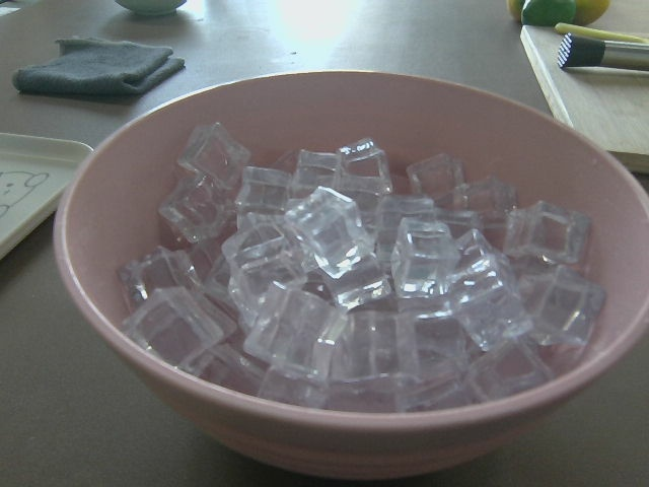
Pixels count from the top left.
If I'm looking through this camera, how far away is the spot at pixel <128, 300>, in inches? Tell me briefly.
6.8 inches from the camera.
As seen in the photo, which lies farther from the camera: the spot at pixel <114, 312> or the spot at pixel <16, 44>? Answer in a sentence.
The spot at pixel <16, 44> is deeper.
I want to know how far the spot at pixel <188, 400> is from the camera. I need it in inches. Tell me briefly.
Roughly 4.5 inches.
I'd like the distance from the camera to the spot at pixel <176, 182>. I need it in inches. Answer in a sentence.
It's 8.7 inches away.
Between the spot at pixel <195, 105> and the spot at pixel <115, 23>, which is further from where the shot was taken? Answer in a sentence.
It would be the spot at pixel <115, 23>.
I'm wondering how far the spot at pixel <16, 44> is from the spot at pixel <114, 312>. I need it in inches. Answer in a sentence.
My estimate is 23.0 inches.
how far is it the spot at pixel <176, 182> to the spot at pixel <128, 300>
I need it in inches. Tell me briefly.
Around 2.7 inches, point to point.
